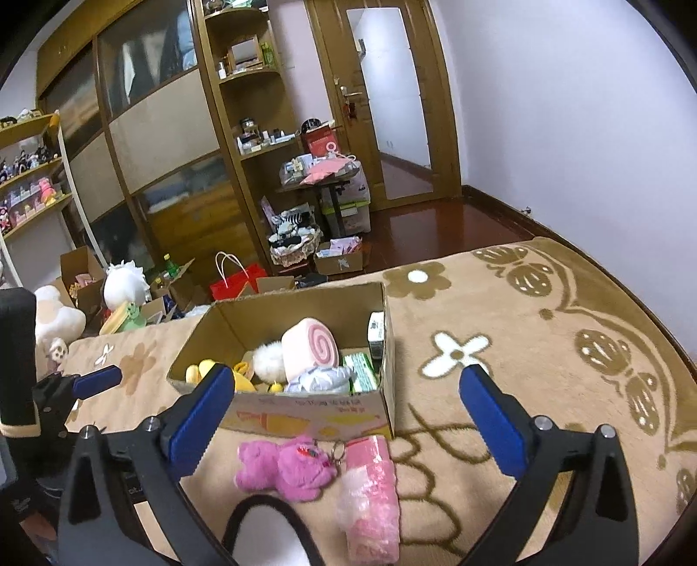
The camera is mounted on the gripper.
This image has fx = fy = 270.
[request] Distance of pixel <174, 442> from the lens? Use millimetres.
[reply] Around 56 mm.
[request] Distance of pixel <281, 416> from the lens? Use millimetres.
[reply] Around 235 mm.
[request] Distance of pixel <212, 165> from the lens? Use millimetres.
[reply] Around 1211 mm.
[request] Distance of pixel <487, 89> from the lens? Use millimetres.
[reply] Around 1198 mm.
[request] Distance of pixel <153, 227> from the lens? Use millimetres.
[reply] Around 1295 mm.
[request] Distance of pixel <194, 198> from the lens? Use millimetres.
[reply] Around 1281 mm.
